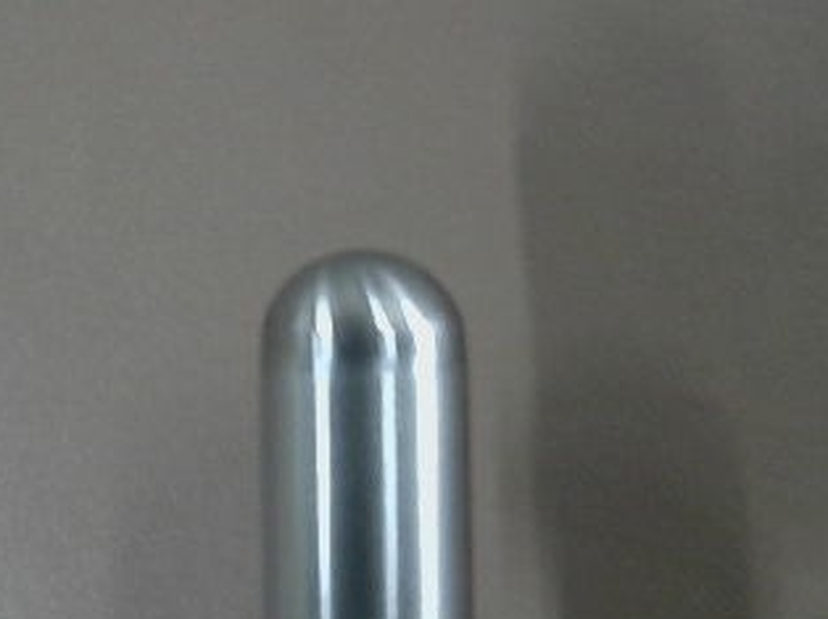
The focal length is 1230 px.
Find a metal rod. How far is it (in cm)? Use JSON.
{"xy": [367, 517], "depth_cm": 14.5}
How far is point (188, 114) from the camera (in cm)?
19.4
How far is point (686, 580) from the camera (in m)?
0.183
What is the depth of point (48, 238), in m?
0.201
